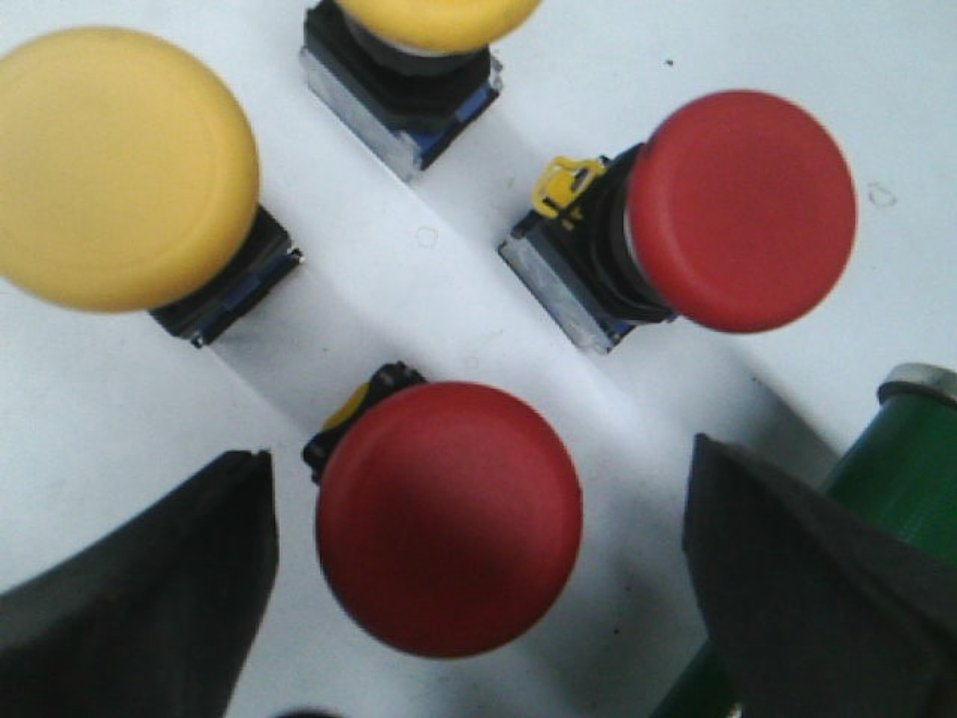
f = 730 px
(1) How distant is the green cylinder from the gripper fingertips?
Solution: 73 millimeters
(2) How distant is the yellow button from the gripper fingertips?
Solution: 73 millimeters
